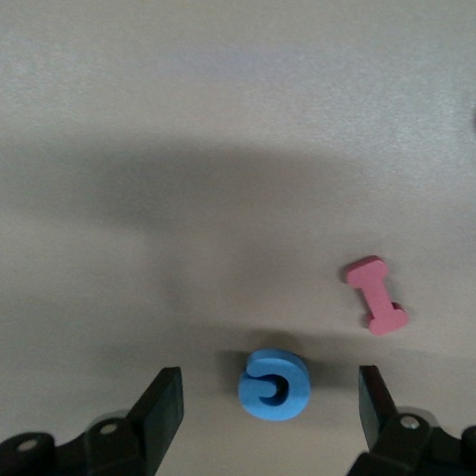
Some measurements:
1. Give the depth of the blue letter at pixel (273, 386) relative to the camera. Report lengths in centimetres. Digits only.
16.4
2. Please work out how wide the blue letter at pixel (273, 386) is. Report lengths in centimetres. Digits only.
3.1
